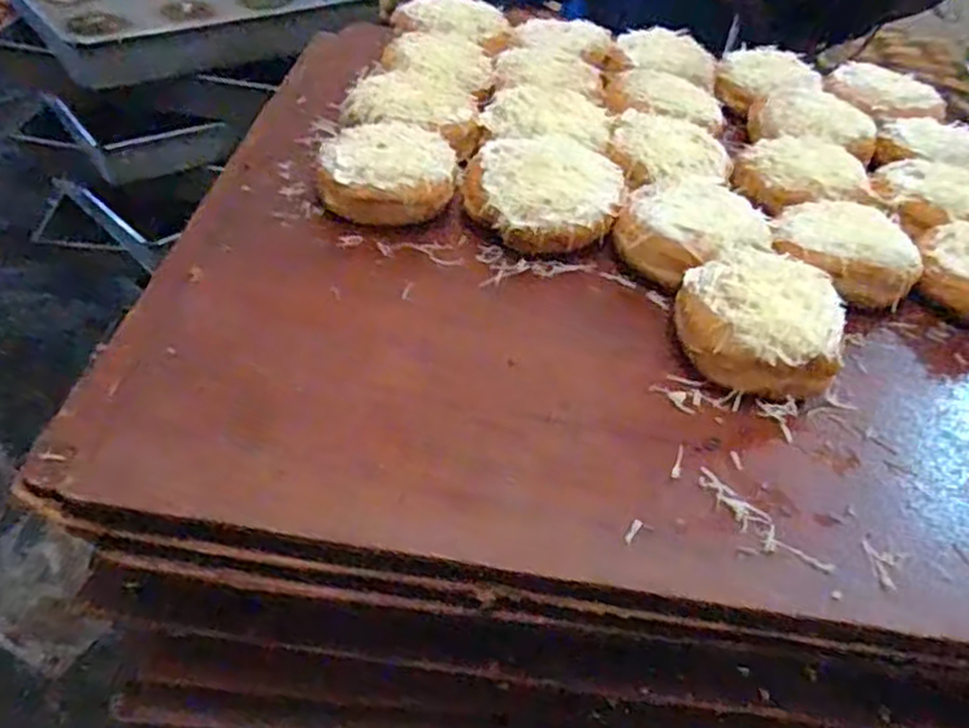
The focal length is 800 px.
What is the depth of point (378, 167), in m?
0.498
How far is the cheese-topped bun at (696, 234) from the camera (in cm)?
49.6
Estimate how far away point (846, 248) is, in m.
0.482
